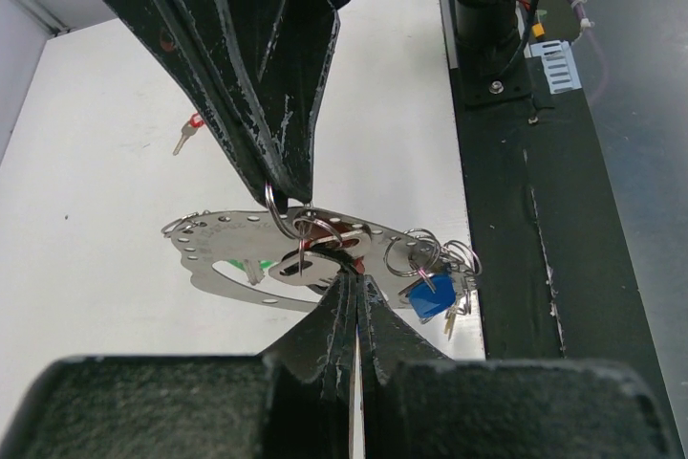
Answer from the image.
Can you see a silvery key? Yep
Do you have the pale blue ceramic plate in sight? Nope
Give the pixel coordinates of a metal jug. I can't find the metal jug in this picture.
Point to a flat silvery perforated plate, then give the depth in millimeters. (229, 234), 160 mm
